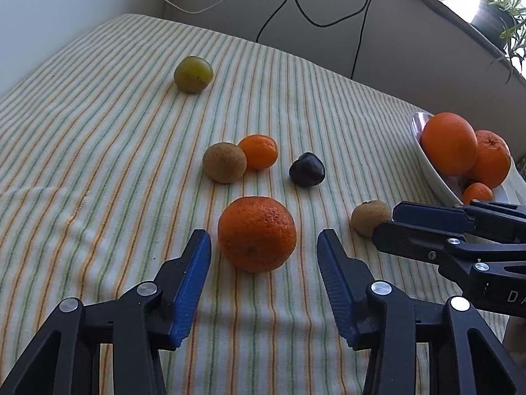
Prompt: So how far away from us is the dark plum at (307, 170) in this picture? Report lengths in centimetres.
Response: Roughly 18.4cm.

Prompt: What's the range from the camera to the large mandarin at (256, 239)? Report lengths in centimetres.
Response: Roughly 11.8cm.

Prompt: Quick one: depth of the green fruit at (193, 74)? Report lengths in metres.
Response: Roughly 0.214m.

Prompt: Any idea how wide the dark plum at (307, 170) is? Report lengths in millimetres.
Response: Roughly 24mm.

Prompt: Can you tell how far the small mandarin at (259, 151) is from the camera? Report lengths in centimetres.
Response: Roughly 18.2cm.

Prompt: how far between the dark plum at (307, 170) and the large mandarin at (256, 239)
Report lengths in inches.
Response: Roughly 3.1in.

